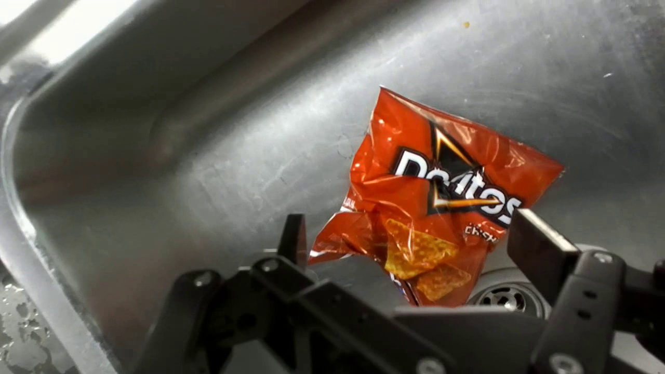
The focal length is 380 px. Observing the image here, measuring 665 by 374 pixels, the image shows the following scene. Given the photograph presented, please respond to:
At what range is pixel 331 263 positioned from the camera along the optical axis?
0.29 metres

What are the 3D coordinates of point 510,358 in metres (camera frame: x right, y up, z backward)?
(0.037, -0.037, -0.082)

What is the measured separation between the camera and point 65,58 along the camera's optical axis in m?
0.16

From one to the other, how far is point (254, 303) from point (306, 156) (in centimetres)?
16.8

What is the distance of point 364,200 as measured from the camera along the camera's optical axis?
237 millimetres

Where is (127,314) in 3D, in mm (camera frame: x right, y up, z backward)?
(-105, -64, -192)

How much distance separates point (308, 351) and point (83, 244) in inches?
5.86

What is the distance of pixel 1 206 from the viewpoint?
17.0 centimetres

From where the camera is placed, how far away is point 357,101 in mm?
259

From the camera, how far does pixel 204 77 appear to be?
243 mm

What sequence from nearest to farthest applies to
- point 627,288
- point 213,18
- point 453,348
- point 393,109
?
point 453,348 → point 627,288 → point 213,18 → point 393,109

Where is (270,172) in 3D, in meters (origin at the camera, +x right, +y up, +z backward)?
(-0.047, 0.011, -0.276)

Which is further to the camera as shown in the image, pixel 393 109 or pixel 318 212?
pixel 318 212

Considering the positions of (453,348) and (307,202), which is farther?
(307,202)

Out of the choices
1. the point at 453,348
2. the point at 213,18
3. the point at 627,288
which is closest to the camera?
the point at 453,348

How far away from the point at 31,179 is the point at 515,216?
0.705ft

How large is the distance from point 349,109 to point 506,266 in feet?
0.51

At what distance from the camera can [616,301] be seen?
9.0cm

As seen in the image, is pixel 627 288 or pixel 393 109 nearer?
pixel 627 288

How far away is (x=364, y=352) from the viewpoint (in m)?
0.07

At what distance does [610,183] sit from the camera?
9.75 inches

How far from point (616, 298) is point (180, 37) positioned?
0.647 feet

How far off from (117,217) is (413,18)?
0.701 feet
